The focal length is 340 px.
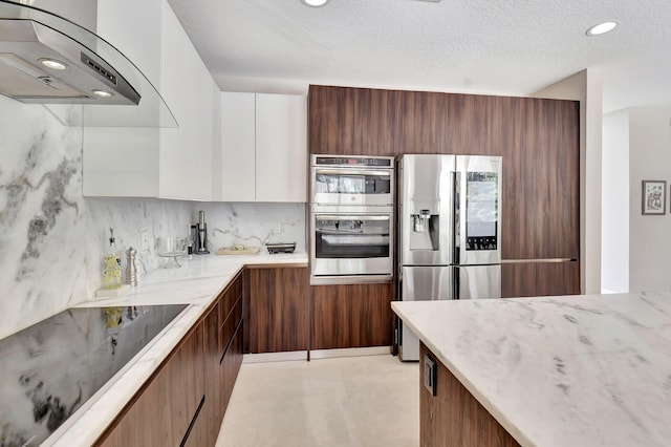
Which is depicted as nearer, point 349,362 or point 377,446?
point 377,446

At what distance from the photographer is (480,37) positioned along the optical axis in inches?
104

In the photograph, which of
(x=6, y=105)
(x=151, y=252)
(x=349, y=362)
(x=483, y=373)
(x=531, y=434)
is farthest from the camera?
(x=349, y=362)

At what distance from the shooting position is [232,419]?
212cm

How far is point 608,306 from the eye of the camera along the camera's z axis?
134cm

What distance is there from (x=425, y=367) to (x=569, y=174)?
2.98 meters

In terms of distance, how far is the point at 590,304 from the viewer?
137cm

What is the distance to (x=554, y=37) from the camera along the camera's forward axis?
2.64m

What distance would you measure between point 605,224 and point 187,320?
580 centimetres

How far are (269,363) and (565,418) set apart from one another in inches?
102

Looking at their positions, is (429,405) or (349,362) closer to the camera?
(429,405)

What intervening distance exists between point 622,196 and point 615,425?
5.39 metres

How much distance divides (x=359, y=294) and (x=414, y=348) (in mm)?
647

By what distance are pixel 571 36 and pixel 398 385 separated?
9.77ft

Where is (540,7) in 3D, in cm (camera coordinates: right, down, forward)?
(136, -143, 225)

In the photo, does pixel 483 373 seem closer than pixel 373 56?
Yes

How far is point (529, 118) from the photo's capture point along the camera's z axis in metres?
3.15

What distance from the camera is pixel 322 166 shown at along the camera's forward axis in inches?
111

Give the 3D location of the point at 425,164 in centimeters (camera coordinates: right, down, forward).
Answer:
(75, -50, 285)

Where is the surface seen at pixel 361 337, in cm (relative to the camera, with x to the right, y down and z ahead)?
(22, 99, 296)

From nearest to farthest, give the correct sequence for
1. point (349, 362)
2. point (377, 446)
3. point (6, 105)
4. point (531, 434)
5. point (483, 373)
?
1. point (531, 434)
2. point (483, 373)
3. point (6, 105)
4. point (377, 446)
5. point (349, 362)

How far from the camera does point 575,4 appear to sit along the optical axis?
2.21 meters

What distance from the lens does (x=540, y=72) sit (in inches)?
132
